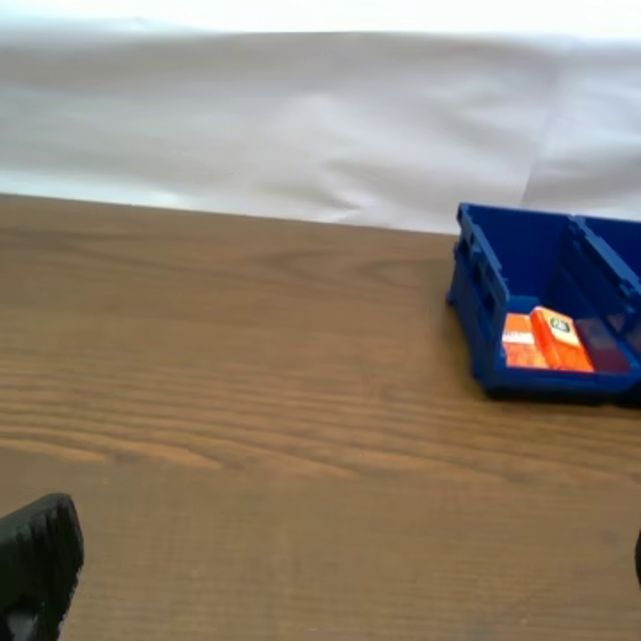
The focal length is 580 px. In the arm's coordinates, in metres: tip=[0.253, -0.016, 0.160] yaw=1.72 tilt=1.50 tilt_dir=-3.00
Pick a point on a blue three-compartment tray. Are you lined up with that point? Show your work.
Blue three-compartment tray: pixel (567, 264)
Going straight down, the gripper lands: below the picture
Gap right in the picture: about 0.167 m
Gap up in the picture: about 0.365 m
Picture right, in the arm's axes = (cos(yaw), sin(yaw)) = (cos(1.72), sin(1.72)) = (-0.149, 0.989)
Picture up, in the arm's axes = (-sin(yaw), cos(yaw)) = (-0.989, -0.149)
Move = gap right * picture right + gap up * picture up = 0.167 * (-0.149, 0.989) + 0.365 * (-0.989, -0.149) = (-0.386, 0.111) m
Goal = tip + move = (0.253, -0.016) + (-0.386, 0.111) = (-0.133, 0.095) m
Distance to move = sqrt((-0.386)^2 + 0.111^2) = 0.402 m
Lined up (within 0.02 m)? 0.402 >= 0.02, so no
